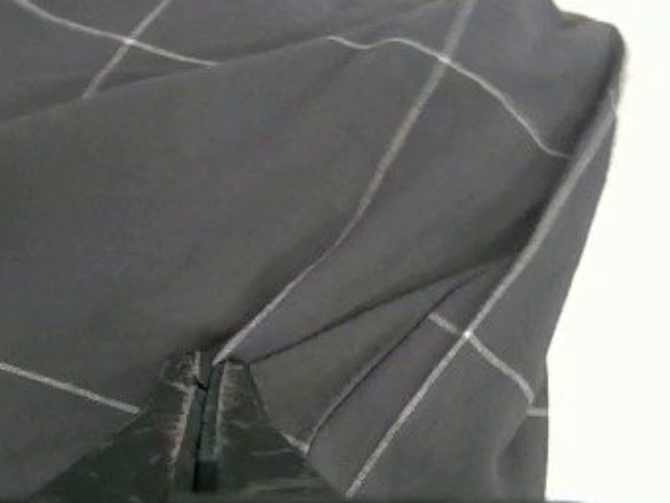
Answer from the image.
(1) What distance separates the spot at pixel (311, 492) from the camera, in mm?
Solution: The spot at pixel (311, 492) sits about 81 millimeters away.
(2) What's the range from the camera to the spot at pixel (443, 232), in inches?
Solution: About 10.0 inches from the camera.
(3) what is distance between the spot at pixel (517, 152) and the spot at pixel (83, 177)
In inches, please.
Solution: It's about 5.7 inches.
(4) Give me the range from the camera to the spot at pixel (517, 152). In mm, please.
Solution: That's 273 millimeters.
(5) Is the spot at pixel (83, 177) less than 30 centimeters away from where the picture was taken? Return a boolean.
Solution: true
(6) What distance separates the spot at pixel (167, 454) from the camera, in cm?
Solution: 9.1 centimeters from the camera.
